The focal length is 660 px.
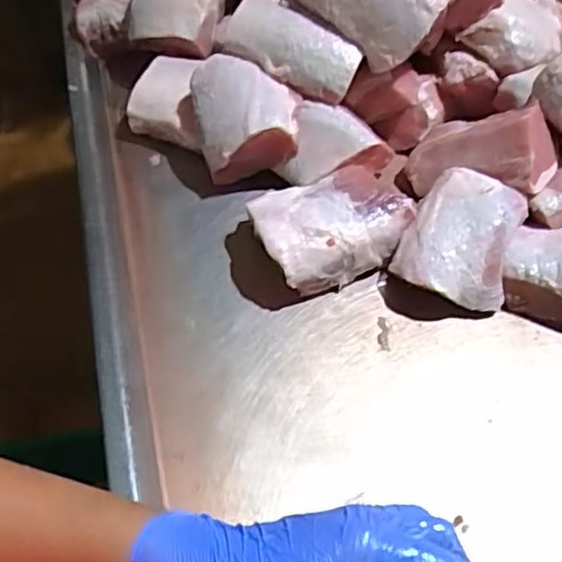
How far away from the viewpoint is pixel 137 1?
885mm

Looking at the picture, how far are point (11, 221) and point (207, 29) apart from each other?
1.011 metres

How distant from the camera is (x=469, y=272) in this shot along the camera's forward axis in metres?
0.691

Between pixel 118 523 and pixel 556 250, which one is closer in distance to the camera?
pixel 118 523

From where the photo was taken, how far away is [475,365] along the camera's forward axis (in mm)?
676

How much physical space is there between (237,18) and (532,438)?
23.25 inches

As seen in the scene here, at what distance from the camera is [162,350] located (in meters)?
0.677

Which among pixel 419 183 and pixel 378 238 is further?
pixel 419 183

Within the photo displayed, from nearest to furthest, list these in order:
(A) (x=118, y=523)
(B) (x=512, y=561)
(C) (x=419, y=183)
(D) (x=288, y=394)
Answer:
1. (A) (x=118, y=523)
2. (B) (x=512, y=561)
3. (D) (x=288, y=394)
4. (C) (x=419, y=183)

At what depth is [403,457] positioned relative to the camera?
617mm

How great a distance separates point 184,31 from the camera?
34.74 inches

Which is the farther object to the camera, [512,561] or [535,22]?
[535,22]

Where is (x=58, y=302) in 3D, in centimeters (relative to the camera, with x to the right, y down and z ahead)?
(-51.9, 5.2, 155.9)

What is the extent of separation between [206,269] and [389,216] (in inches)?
8.31

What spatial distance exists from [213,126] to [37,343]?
947 mm

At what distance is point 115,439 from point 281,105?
428mm

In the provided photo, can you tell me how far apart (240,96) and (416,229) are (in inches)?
10.06

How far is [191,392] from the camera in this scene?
0.652 meters

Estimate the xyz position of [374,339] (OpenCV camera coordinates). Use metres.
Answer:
(0.099, 0.062, 0.695)

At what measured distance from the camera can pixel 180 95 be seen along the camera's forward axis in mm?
824

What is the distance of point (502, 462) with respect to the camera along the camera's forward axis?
2.015 feet

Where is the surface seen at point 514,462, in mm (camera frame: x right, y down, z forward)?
(224, 174, 615)

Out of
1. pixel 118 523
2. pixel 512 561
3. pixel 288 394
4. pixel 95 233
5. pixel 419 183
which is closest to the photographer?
pixel 118 523
